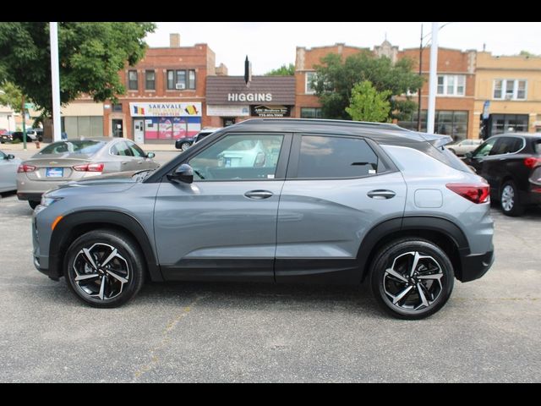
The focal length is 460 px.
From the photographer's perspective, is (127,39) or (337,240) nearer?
(337,240)

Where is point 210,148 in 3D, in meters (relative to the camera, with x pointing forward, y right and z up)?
(4.23, -0.55, 0.50)

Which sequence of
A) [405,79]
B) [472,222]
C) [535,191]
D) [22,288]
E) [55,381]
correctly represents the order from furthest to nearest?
[405,79] > [535,191] > [22,288] > [472,222] > [55,381]

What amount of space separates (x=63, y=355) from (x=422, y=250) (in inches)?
117

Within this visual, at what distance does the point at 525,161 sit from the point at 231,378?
784 cm

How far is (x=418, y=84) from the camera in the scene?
115 ft

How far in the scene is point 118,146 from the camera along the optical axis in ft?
31.8

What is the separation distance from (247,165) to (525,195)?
6.71 metres

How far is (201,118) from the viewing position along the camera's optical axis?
41531 millimetres

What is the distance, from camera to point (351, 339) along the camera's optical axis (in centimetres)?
369

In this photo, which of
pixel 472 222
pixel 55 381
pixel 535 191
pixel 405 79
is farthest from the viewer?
pixel 405 79

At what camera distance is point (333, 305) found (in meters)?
4.44

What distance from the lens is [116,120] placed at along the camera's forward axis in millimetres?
43125

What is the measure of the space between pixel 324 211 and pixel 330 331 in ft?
3.30

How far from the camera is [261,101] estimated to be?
4078 cm

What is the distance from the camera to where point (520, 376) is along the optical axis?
311cm

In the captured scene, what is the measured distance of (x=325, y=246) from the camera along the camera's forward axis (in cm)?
403

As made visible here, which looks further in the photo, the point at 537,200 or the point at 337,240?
the point at 537,200

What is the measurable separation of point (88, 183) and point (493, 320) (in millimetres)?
3937

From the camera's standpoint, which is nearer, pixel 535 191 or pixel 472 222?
pixel 472 222

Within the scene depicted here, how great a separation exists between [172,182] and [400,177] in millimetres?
2017

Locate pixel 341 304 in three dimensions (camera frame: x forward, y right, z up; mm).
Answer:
(4461, 687, -980)

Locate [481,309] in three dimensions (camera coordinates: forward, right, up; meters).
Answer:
(4.38, 1.99, -1.01)
